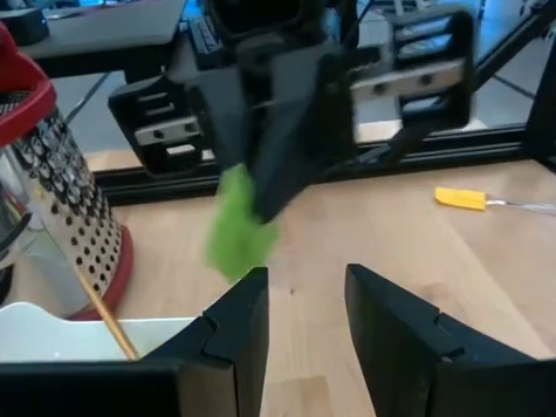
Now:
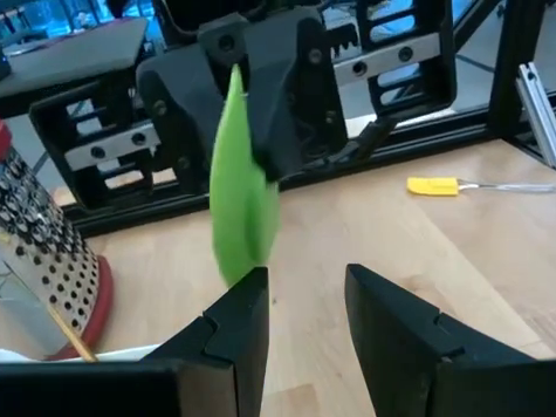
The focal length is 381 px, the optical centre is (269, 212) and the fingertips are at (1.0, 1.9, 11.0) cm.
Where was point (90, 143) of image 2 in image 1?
[153, 126]
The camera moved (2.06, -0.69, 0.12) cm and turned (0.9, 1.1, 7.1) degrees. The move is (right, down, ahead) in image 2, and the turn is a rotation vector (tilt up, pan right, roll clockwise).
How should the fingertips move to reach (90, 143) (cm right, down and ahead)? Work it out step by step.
Match in image 1: (153, 126)
Lens distortion: small
Without the rotation = (153, 126) rotated by (-0.9, -1.1, -7.1) degrees = (136, 147)
Disparity in x = 136 − 90 = 46 px
Pixels from centre = 136 − 269 = -133 px
Depth = (focal length × move right − pixels from centre × move ahead) / disparity = (381 × 2.06 − (-133) × 0.12) / 46 = (784.86 − (-15.96)) / 46 = 800.82 / 46 = 17.4 cm
Right of the camera = (x − centre x) × depth / focal length = (90 − 269) × 17.4 / 381 = -8.2 cm
Down from the camera = (y − centre y) × depth / focal length = (143 − 212) × 17.4 / 381 = -3.2 cm
From the fingertips = (right, down, depth) − fingertips = (-8.2, -3.2, 17.4) − (1.0, 1.9, 11.0) = (-9.2, -5.1, 6.4) cm
Between the fingers? no
